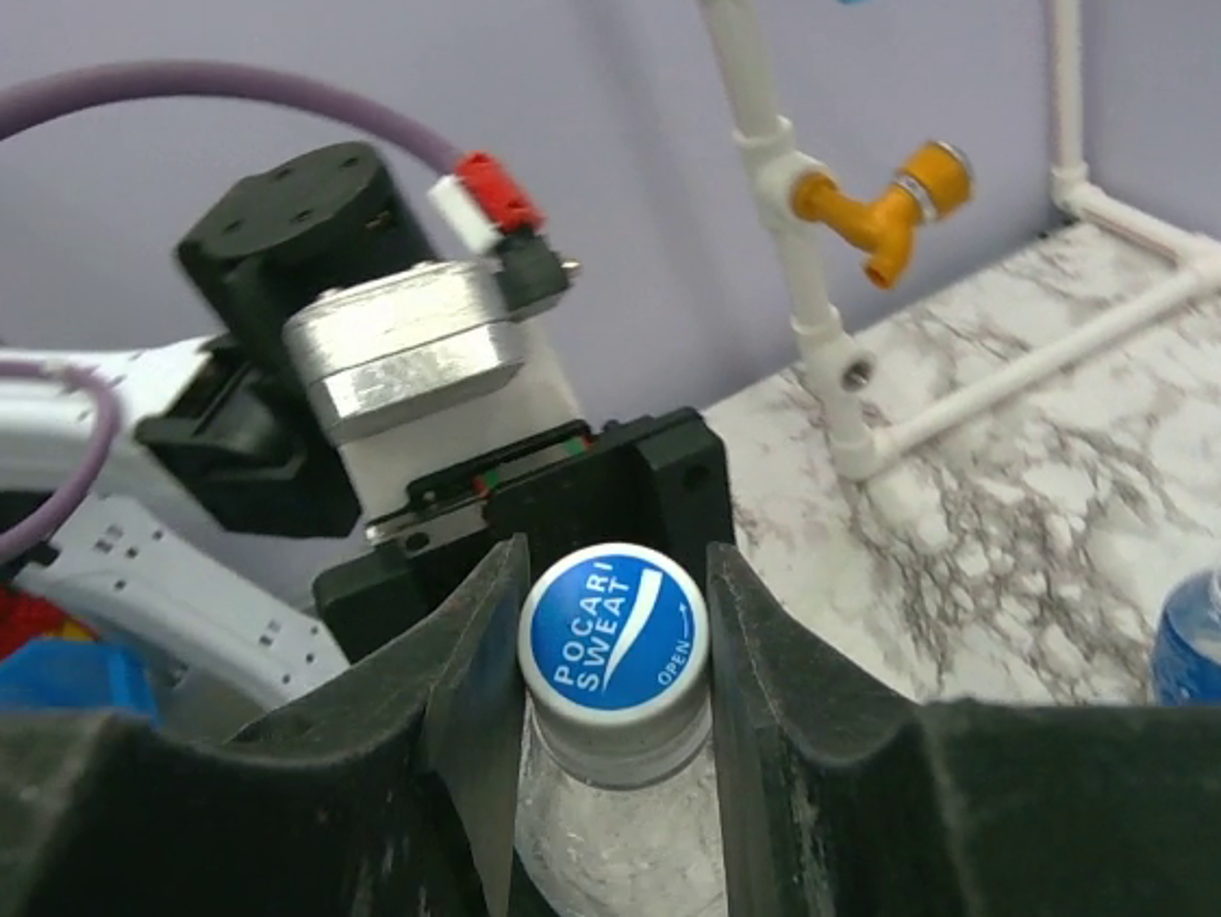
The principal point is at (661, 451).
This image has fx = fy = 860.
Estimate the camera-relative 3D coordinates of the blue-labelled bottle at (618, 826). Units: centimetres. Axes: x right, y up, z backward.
(-0.8, -7.0, -15.8)

